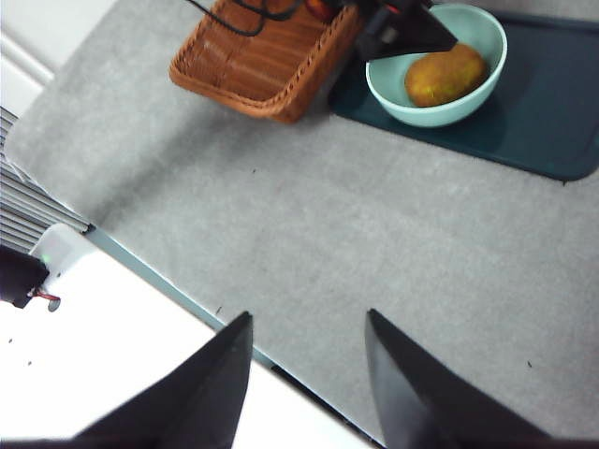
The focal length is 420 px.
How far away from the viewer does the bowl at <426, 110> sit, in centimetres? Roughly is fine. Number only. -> 36
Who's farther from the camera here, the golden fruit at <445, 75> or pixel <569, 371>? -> golden fruit at <445, 75>
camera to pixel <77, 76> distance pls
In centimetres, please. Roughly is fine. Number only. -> 70
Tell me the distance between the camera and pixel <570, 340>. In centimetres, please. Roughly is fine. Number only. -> 30
